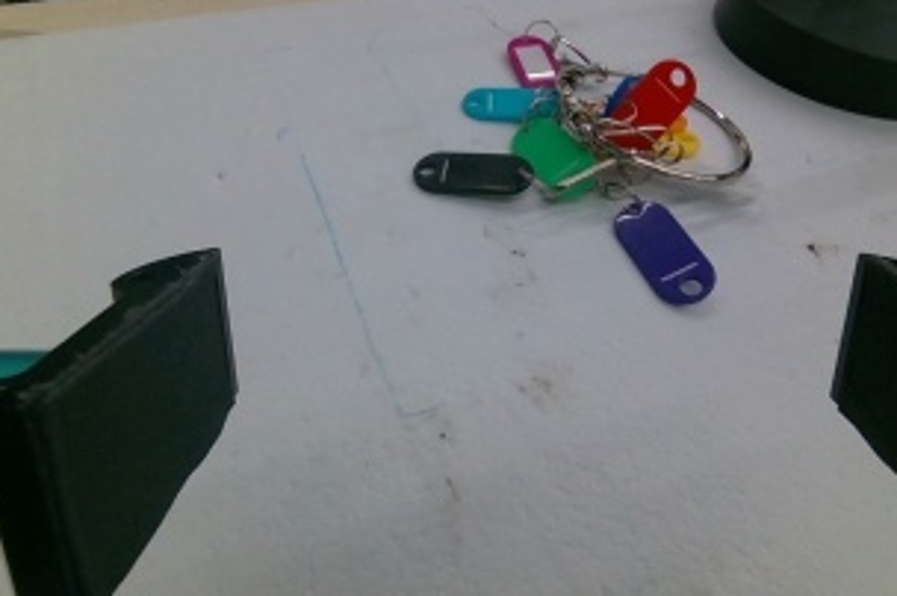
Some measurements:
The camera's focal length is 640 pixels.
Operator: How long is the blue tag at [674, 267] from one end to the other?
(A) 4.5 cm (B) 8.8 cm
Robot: (A)
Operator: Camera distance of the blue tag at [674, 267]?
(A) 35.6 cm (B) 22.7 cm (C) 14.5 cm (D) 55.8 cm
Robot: (B)
